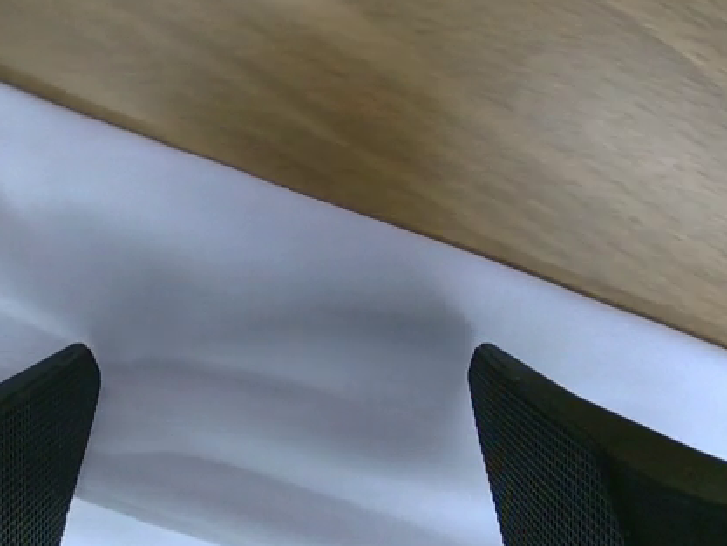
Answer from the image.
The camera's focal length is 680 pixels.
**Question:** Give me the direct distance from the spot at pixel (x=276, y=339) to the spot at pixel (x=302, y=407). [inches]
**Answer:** 0.8

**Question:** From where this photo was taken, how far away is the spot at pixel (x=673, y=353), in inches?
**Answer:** 6.5

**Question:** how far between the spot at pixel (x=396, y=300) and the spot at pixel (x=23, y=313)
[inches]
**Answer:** 3.4

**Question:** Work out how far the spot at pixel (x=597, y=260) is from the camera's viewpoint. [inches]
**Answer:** 6.1

